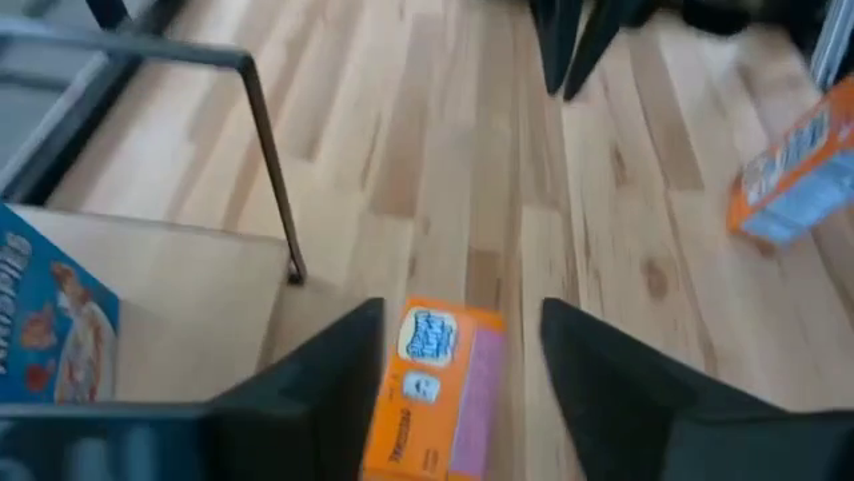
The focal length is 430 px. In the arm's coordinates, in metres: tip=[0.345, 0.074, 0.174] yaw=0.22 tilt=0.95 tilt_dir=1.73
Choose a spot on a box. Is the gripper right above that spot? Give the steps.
Box: pixel (434, 388)
Where the gripper would land: (445, 390)
Offset right in the picture ~ -0.004 m
Offset up in the picture ~ 0.000 m
Picture right, in the arm's axes = (cos(yaw), sin(yaw)) = (cos(0.22), sin(0.22)) = (0.976, 0.218)
Picture up, in the arm's axes = (-sin(yaw), cos(yaw)) = (-0.218, 0.976)
Move = offset right * picture right + offset up * picture up = -0.004 * (0.976, 0.218) + 0.000 * (-0.218, 0.976) = (-0.004, -0.001) m
Target = tip + move = (0.345, 0.074) + (-0.004, -0.001) = (0.341, 0.073) m
Length of the move = sqrt((-0.004)**2 + (-0.001)**2) = 0.004 m
Lined up (within 0.02 m)? 0.004 < 0.02, so yes
